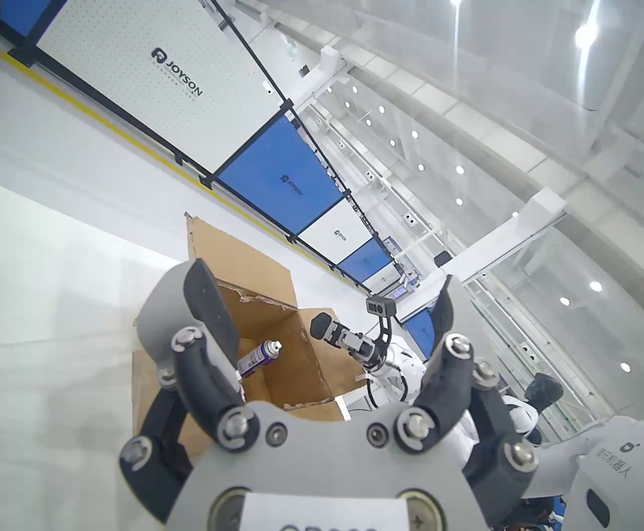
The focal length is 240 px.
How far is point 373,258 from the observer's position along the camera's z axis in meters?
5.430

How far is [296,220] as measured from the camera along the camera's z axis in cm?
345.4

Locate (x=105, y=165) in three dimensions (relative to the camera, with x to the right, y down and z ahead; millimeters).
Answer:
(-1405, -633, 1435)

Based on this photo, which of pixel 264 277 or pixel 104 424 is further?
pixel 264 277

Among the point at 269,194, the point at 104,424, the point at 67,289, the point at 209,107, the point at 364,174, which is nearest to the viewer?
the point at 104,424

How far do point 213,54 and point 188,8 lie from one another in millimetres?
297

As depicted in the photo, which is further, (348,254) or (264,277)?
(348,254)

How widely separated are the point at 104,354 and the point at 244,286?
240 millimetres

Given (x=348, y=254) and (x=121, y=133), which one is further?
(x=348, y=254)

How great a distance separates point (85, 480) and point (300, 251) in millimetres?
3669

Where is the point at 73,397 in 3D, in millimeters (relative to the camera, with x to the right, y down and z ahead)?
(-334, 174, 288)

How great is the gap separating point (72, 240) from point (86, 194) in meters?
1.202

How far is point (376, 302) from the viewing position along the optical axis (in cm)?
51.3

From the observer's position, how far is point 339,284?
4830 mm

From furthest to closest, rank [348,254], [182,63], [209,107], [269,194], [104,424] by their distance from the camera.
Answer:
[348,254] > [269,194] > [209,107] > [182,63] > [104,424]

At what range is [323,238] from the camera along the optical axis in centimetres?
405.2

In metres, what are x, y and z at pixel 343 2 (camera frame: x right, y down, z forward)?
(0.388, -6.649, 5.602)

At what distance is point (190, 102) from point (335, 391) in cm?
238.5

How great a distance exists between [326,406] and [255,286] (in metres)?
0.281

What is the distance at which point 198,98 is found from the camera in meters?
1.876

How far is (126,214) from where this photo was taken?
4.510ft

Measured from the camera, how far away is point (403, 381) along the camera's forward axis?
0.516m

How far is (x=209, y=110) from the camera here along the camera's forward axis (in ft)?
6.479
